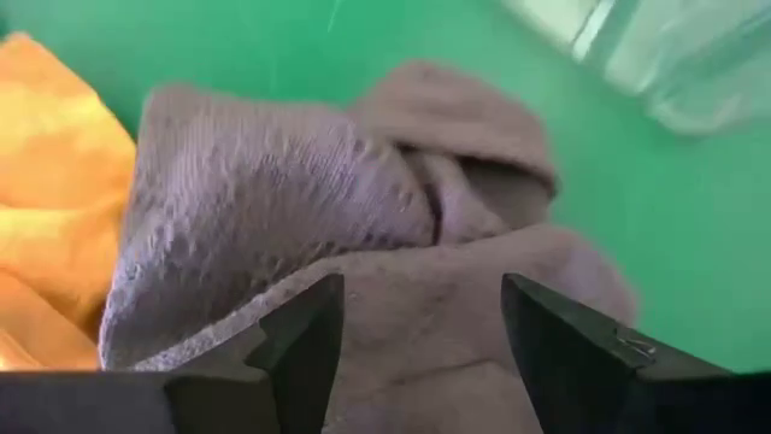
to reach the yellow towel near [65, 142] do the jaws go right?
No
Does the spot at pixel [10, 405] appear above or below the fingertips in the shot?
Below
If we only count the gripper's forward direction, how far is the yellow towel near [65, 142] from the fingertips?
0.062 metres
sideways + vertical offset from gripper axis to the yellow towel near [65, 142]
0.143 metres left; 0.032 metres up
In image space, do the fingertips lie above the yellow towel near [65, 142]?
No
